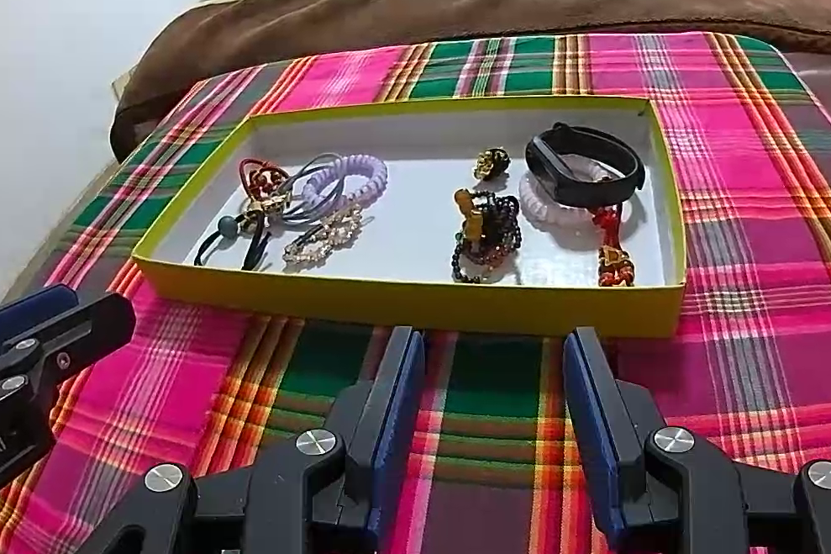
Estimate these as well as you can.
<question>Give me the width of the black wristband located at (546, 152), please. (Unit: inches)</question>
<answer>2.5 inches</answer>
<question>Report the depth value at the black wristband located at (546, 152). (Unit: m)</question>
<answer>0.265 metres</answer>
